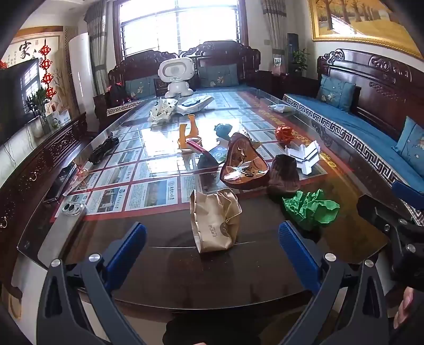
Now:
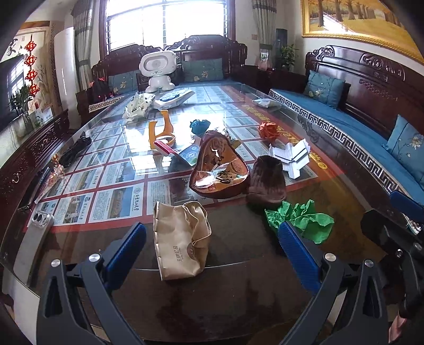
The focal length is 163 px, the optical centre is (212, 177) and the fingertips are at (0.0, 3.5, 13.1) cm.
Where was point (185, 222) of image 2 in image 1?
[218, 206]
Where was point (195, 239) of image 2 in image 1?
[229, 217]
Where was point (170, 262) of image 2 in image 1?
[207, 237]
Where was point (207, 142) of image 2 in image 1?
[234, 143]
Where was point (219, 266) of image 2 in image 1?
[245, 242]
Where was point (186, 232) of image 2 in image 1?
[218, 215]
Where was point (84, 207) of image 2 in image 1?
[119, 197]
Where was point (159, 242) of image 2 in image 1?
[198, 221]
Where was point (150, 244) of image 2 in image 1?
[186, 226]
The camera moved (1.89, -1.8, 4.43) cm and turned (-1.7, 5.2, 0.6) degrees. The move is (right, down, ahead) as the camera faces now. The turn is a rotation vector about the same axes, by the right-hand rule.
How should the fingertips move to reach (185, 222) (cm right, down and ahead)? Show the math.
In image 1: (218, 206)
Lens distortion: small
Corrected for the turn = (218, 206) rotated by (1.7, -5.2, -0.6) degrees = (203, 201)
Parallax in y = 201 − 222 = -21 px
Pixels from centre = 201 − 177 = 24 px
Depth = (focal length × move down − pixels from centre × move ahead) ÷ parallax = (163 × (-1.8) − 24 × 4.43) ÷ (-21) = (-293.4 − 106.32) ÷ (-21) = -399.72 ÷ (-21) = 19.0 cm
Right of the camera ≈ -3.2 cm
Down from the camera ≈ 5.5 cm
From the fingertips = (right, down, depth) − fingertips = (-3.2, 5.5, 19.0) − (0.0, 3.5, 13.1) = (-3.2, 2.0, 5.9) cm
If I closed now, would that point be between the fingertips? no
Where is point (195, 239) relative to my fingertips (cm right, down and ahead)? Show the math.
In image 1: (229, 217)
Lens distortion: too large to triangulate
Depth ≈ 15.2 cm
Right of the camera ≈ -1.7 cm
Down from the camera ≈ 6.2 cm
From the fingertips = (right, down, depth) − fingertips = (-1.7, 6.2, 15.2) − (0.0, 3.5, 13.1) = (-1.7, 2.7, 2.1) cm
If I closed now, would that point be between the fingertips? no
